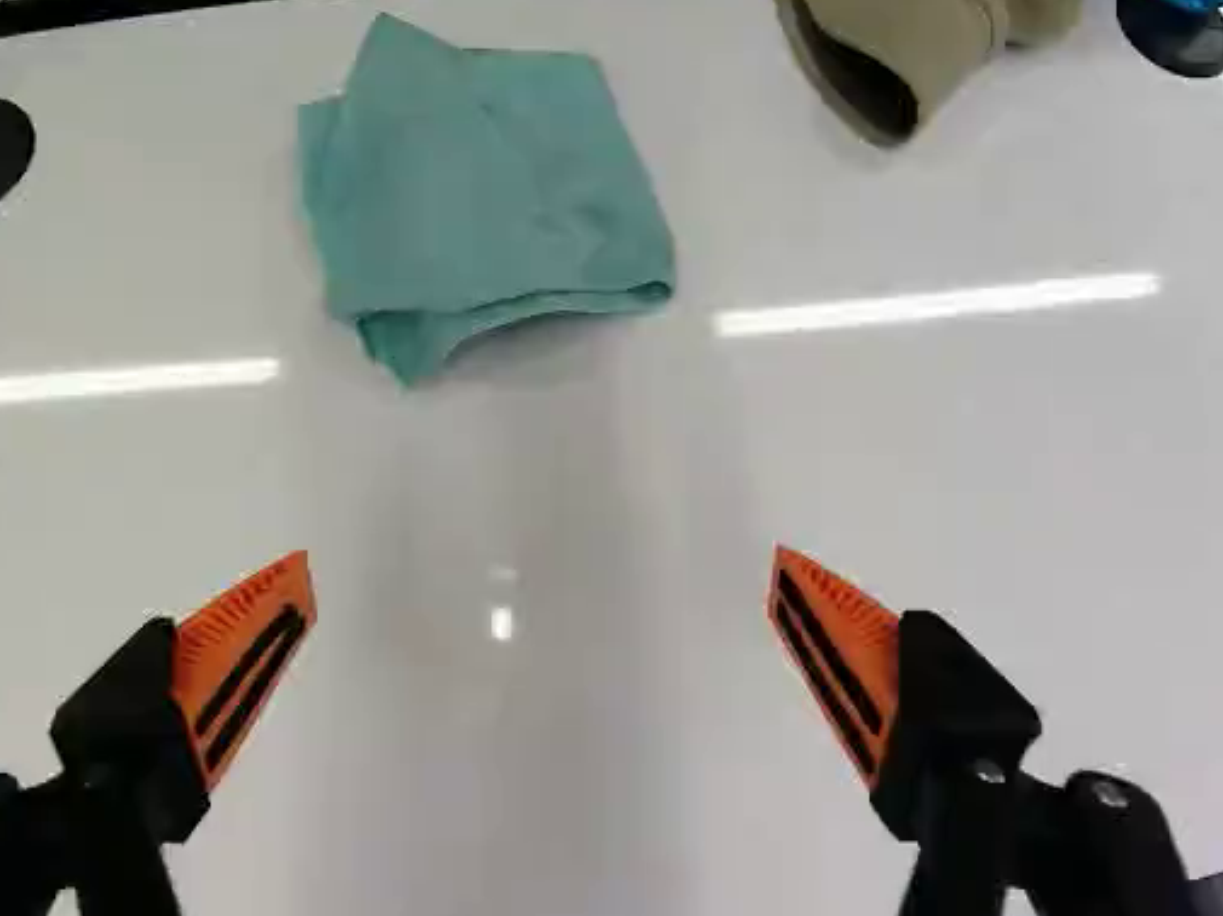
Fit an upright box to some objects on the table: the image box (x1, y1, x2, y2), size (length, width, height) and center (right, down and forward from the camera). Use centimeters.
1. teal cloth: [298, 15, 673, 385], [20.1, 19.5, 4.6], [-7.7, -16.1, 32.0] cm

